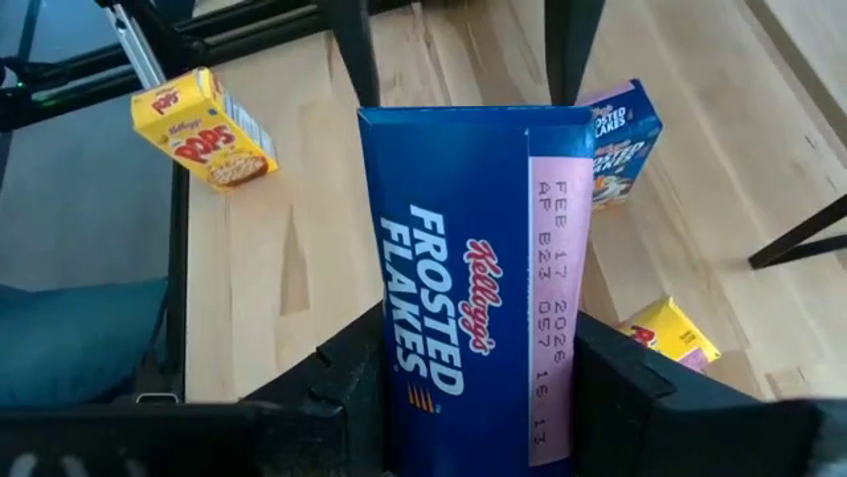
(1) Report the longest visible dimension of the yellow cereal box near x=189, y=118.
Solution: Around 12.4 centimetres
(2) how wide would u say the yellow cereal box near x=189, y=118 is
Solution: Around 8.1 centimetres
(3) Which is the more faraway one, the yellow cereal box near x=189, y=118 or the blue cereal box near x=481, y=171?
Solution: The yellow cereal box
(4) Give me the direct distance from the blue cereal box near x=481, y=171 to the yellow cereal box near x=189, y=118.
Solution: Around 39.2 centimetres
